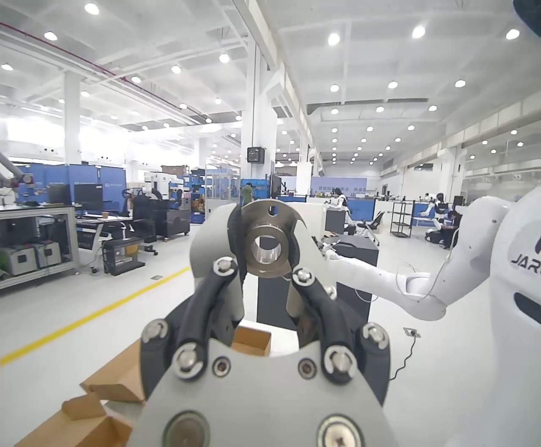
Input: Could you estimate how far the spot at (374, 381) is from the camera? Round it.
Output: approx. 0.06 meters
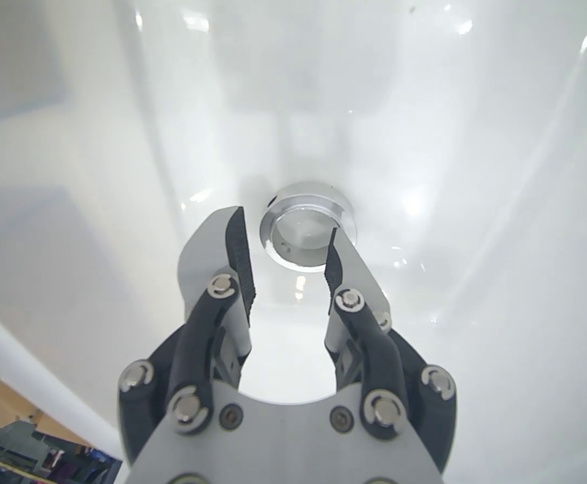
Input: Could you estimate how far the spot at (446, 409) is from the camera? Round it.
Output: approx. 0.07 meters
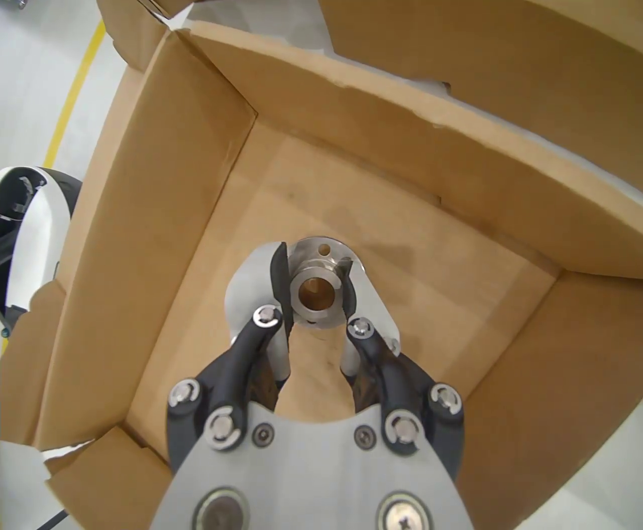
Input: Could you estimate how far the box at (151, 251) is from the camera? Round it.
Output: approx. 0.15 meters
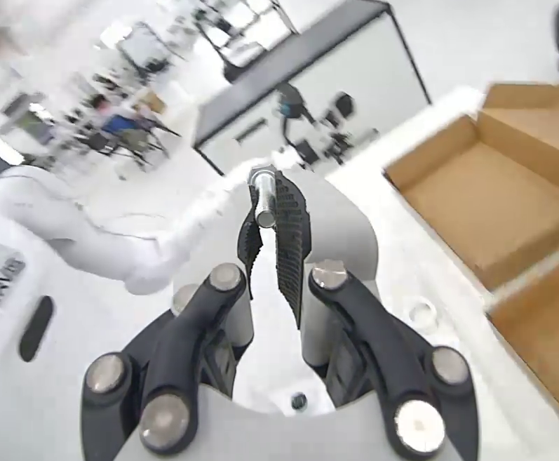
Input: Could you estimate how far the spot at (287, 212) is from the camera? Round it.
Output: approx. 0.12 meters
